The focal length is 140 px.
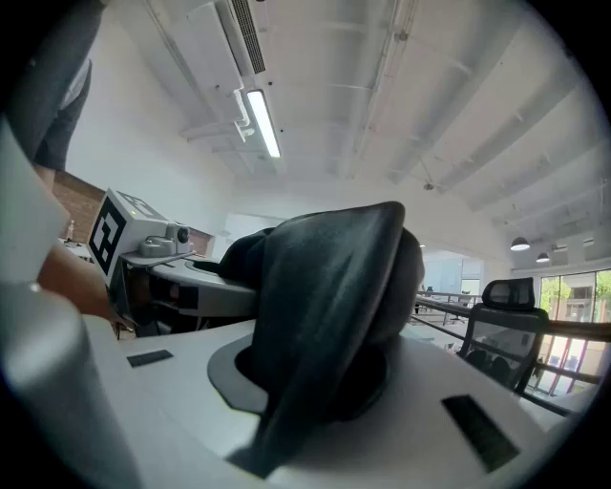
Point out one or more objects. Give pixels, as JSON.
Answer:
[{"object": "chair", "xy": [505, 309]}, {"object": "bag", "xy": [335, 297]}]

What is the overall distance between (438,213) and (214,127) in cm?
530.1

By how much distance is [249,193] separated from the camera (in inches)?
132.12

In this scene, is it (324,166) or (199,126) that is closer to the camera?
(199,126)

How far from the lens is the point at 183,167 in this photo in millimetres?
1904

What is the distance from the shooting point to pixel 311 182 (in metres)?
3.31

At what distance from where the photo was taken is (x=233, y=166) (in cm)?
310.7

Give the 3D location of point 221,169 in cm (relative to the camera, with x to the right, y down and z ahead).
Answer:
(-198.5, -168.8, 290.6)

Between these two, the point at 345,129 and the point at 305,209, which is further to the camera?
the point at 305,209

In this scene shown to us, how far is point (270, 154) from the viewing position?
215.2cm

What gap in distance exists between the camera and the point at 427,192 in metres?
3.11

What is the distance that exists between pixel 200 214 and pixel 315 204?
2.48 metres

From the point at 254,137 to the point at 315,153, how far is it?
49.11 inches

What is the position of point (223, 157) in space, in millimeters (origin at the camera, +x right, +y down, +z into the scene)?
(-1885, -1924, 2758)

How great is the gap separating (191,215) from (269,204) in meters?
1.69

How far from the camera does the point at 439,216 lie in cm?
307.8

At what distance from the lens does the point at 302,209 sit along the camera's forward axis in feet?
10.64

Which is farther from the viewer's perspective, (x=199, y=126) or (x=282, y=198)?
(x=282, y=198)
